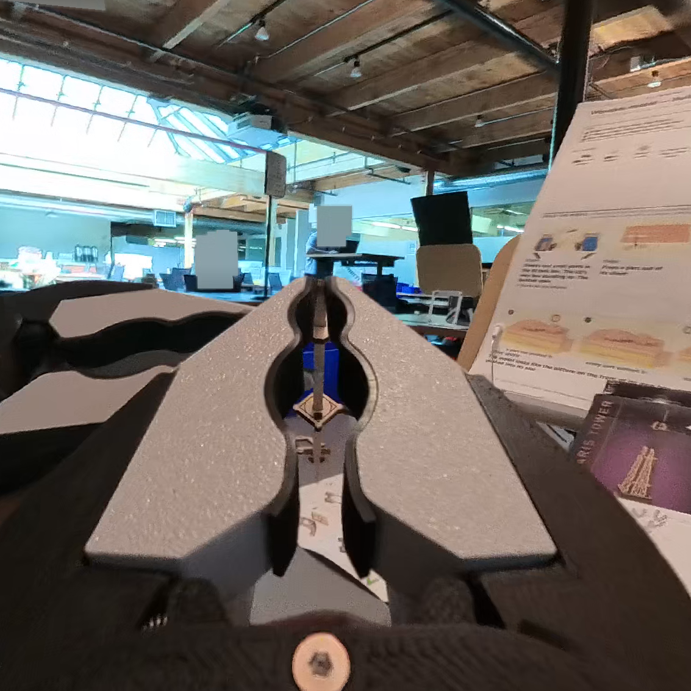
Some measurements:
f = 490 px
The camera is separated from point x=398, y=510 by 7 cm.
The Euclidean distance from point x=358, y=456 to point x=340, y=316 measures 5 cm.
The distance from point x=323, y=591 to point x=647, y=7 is 517 cm.
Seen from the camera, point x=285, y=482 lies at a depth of 7 cm.
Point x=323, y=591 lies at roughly 35 cm from the camera.
